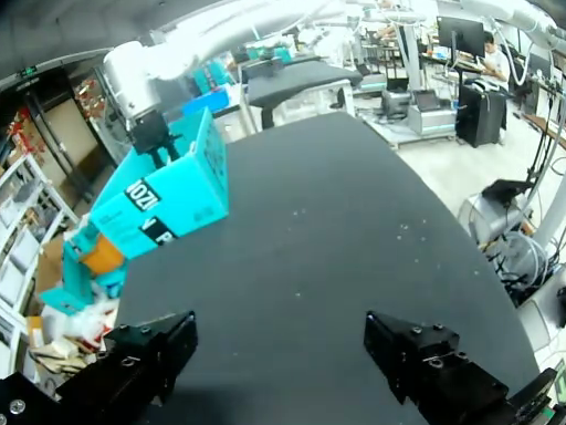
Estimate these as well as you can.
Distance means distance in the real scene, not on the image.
distance from the spot at pixel [335, 49] to the spot at pixel [102, 296]: 5.25 m
estimated 3D distance, the spot at pixel [152, 215] to the spot at pixel [87, 231]: 1.21 m
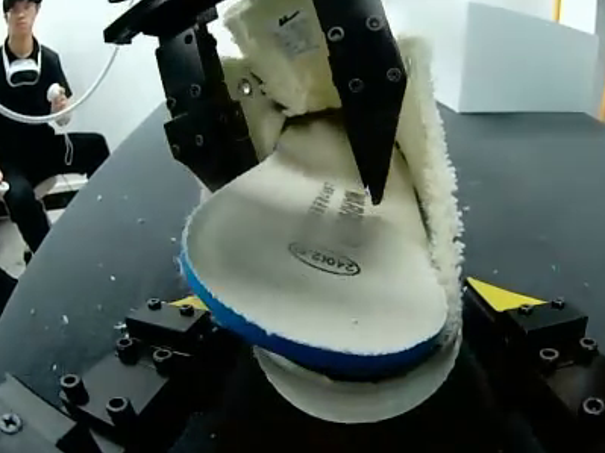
distance from the spot at pixel [344, 11] to the spot at pixel [102, 85]: 1.70 m
estimated 3D distance, the spot at pixel [167, 38] to the spot at pixel [601, 102]: 2.30 m
